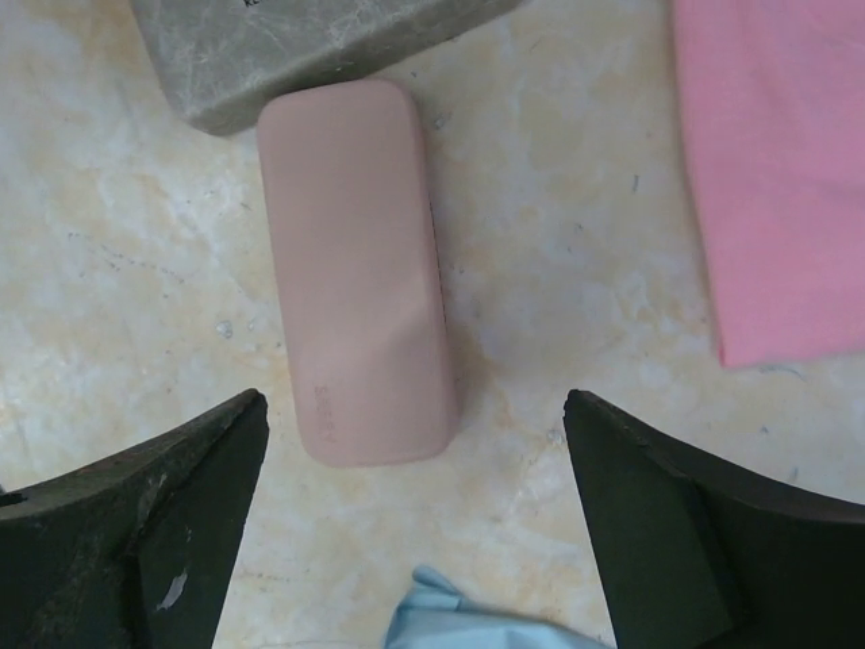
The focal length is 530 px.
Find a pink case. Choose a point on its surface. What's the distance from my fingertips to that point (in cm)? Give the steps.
Where the fingertips would meet: at (419, 401), depth ≈ 14.9 cm
Pink case: at (341, 148), depth ≈ 22.0 cm
Ahead = object depth − fingertip depth = 22.0 − 14.9 = 7.1 cm
Right of the fingertips ≈ -3.4 cm
Down from the fingertips ≈ -9.6 cm
Total distance = √(ahead² + right² + down²) = √(7.1² + (-3.4)² + (-9.6)²) = 12.4 cm
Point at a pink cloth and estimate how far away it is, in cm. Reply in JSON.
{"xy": [771, 68], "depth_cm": 20.3}
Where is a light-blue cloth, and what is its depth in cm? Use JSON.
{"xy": [434, 618], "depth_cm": 25.4}
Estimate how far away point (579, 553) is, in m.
0.250
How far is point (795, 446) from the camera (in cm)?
23.2
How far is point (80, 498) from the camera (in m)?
0.074
